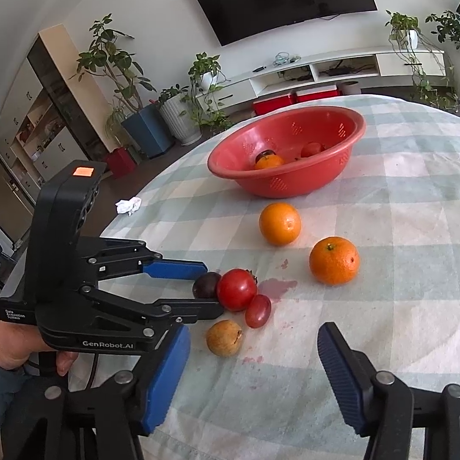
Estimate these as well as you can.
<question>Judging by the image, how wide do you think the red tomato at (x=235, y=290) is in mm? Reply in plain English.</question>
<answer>Side to side, the width of the red tomato at (x=235, y=290) is about 29 millimeters.</answer>
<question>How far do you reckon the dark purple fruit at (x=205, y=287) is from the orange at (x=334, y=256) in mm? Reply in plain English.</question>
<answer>As the crow flies, the dark purple fruit at (x=205, y=287) to the orange at (x=334, y=256) is 107 millimeters.</answer>
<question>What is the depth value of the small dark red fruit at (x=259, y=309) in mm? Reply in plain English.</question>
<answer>Looking through the camera, the small dark red fruit at (x=259, y=309) is about 188 millimeters away.</answer>
